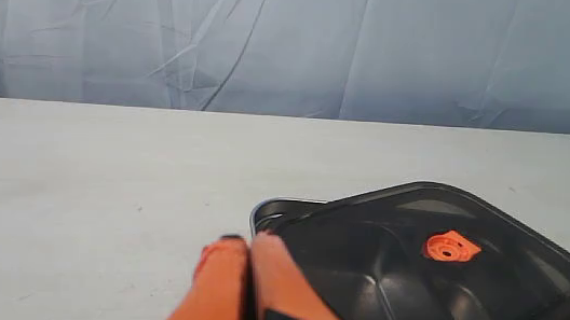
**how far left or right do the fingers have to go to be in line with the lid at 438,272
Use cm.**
right: 14.7 cm

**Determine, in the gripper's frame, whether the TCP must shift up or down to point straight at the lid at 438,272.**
down

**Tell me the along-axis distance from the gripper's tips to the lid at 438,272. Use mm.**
244 mm

